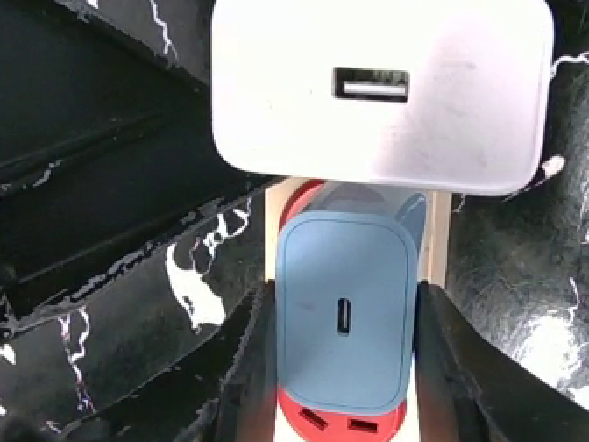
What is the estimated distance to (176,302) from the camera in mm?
238

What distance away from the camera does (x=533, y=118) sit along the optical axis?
0.101m

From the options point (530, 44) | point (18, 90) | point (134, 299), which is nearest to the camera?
point (530, 44)

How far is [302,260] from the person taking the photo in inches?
5.06

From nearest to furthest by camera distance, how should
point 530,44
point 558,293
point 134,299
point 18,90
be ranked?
point 530,44 < point 18,90 < point 558,293 < point 134,299

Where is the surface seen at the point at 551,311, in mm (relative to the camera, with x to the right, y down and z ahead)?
(75, 26, 194)

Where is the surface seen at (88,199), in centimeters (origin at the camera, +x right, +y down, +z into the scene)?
(-3.8, -0.4, 13.1)

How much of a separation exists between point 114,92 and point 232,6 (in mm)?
37

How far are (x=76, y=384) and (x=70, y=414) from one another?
0.045 ft

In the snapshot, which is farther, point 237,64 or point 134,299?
point 134,299

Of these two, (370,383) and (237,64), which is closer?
(237,64)

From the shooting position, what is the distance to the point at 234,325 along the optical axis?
0.120m

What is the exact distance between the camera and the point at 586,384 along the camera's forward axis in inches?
7.72

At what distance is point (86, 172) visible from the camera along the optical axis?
5.16 inches

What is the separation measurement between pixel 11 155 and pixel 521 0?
3.44 inches

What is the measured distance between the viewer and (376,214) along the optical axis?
123 mm

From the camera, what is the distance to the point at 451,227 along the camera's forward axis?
0.651 ft

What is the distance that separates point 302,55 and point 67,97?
0.155 feet

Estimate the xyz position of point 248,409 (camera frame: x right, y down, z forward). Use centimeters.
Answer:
(-0.6, 2.5, 9.2)

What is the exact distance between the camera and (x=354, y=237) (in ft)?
0.407

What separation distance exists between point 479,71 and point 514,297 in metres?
0.112

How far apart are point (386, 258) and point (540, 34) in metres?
0.047

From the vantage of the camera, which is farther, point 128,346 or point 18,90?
point 128,346
